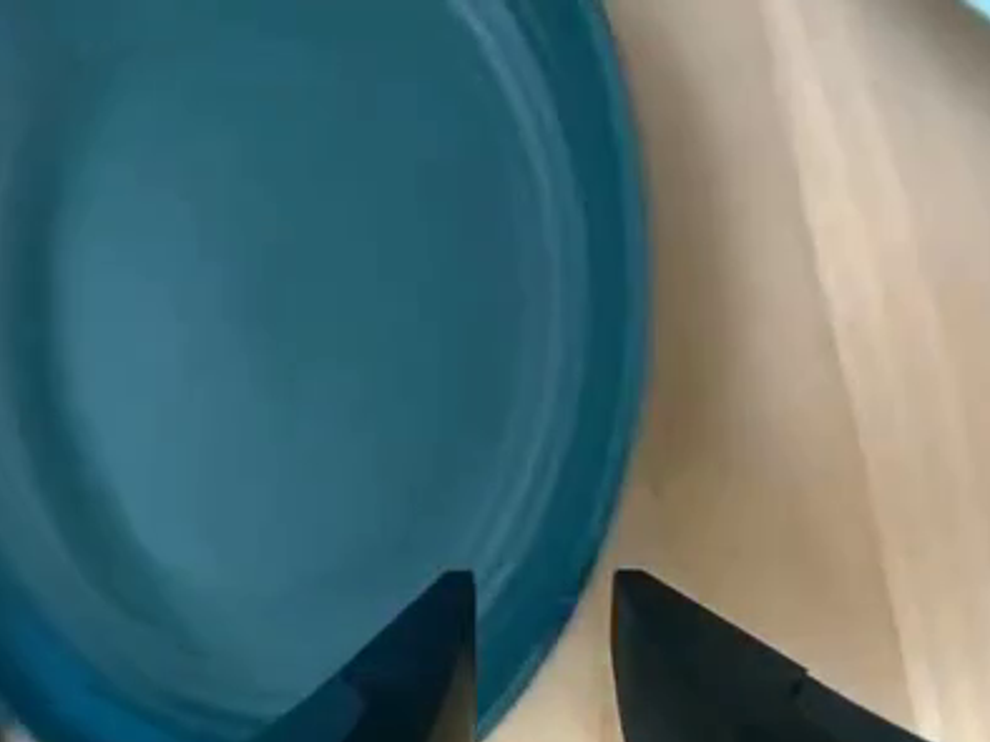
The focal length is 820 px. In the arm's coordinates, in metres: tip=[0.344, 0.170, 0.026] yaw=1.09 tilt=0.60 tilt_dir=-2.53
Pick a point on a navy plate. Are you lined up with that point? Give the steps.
Navy plate: pixel (232, 350)
Spot straight below the gripper: (629, 556)
Offset right in the picture ~ -0.078 m
Offset up in the picture ~ 0.036 m
Picture right, in the arm's axes = (cos(yaw), sin(yaw)) = (cos(1.09), sin(1.09)) = (0.462, 0.887)
Picture up, in the arm's axes = (-sin(yaw), cos(yaw)) = (-0.887, 0.462)
Move = offset right * picture right + offset up * picture up = -0.078 * (0.462, 0.887) + 0.036 * (-0.887, 0.462) = (-0.068, -0.053) m
Target = tip + move = (0.344, 0.170) + (-0.068, -0.053) = (0.276, 0.117) m
Length of the move = sqrt((-0.068)**2 + (-0.053)**2) = 0.086 m
Lined up (within 0.02 m)? 0.086 >= 0.02, so no
